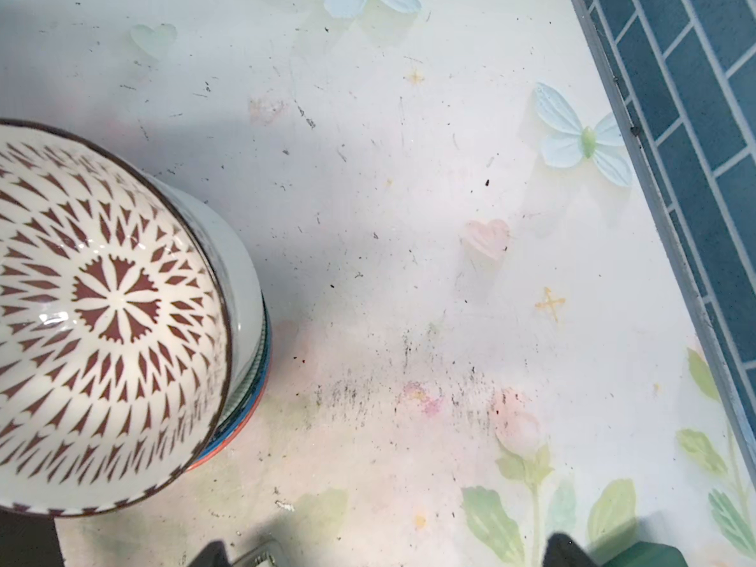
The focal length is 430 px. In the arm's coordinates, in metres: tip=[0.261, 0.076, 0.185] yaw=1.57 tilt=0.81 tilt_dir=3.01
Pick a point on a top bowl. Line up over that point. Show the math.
Top bowl: pixel (58, 309)
Going straight down, the gripper lands at: (341, 505)
Gap right in the image: about -0.119 m
Gap up in the image: about 0.076 m
Image right, in the arm's axes = (cos(yaw), sin(yaw)) = (cos(1.57), sin(1.57)) = (0.001, 1.000)
Image up, in the arm's axes = (-sin(yaw), cos(yaw)) = (-1.000, 0.001)
Move = gap right * image right + gap up * image up = -0.119 * (0.001, 1.000) + 0.076 * (-1.000, 0.001) = (-0.076, -0.119) m
Target = tip + move = (0.261, 0.076) + (-0.076, -0.119) = (0.185, -0.043) m
Distance to move = sqrt((-0.076)^2 + (-0.119)^2) = 0.141 m
Already lined up (within 0.02 m)? 0.141 >= 0.02, so no
